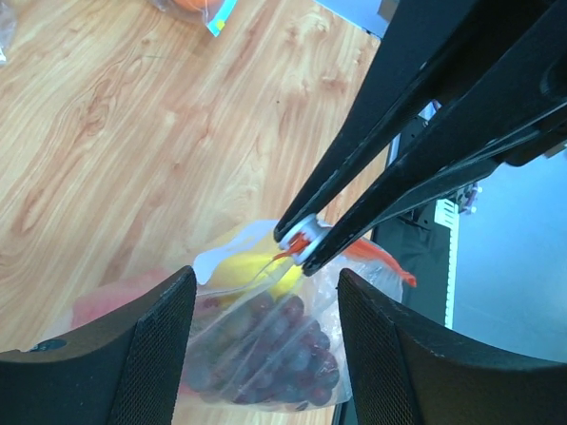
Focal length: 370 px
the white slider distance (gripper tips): 5 centimeters
